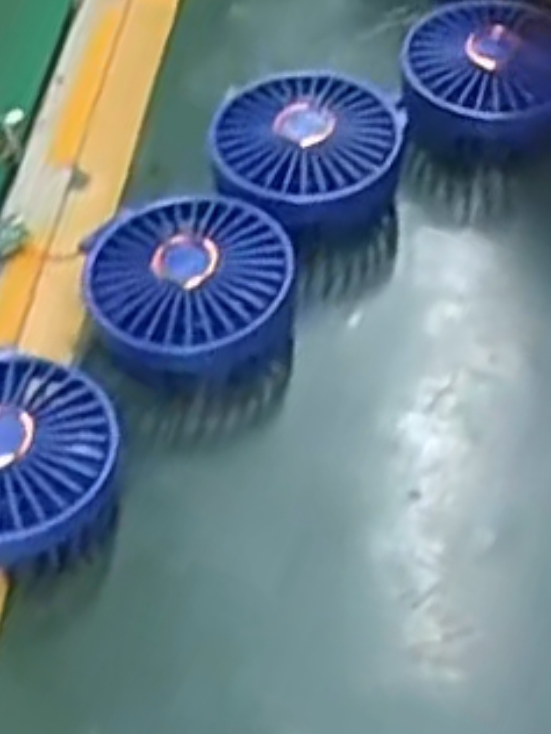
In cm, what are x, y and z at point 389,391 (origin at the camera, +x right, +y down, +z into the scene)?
(4.9, 1.1, 57.6)

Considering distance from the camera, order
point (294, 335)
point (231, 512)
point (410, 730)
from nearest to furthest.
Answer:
point (410, 730) → point (231, 512) → point (294, 335)

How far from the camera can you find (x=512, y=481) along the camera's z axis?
21.15 inches

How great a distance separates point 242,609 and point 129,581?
4.6 centimetres

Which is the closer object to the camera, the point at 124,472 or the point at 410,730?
the point at 410,730

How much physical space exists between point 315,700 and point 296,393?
0.141 metres

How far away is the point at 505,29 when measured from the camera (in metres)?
0.642

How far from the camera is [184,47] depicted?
0.739m

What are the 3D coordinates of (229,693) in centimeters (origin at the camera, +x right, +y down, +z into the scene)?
(-1.7, 12.2, 50.0)

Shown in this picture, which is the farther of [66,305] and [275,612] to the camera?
[66,305]

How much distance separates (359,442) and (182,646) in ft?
0.369

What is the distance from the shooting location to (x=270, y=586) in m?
0.520

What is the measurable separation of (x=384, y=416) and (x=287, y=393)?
46 mm

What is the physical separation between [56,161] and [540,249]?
0.789ft

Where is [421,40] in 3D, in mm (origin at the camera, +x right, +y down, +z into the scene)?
(71, -158, 648)

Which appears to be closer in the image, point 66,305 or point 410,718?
point 410,718

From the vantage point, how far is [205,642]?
1.679ft

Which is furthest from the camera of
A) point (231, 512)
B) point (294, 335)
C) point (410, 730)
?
point (294, 335)

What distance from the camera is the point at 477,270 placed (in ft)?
2.001

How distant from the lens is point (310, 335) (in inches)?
23.57

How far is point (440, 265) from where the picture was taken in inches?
24.35

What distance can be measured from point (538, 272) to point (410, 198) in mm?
81

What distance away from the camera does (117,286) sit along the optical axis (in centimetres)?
56.6
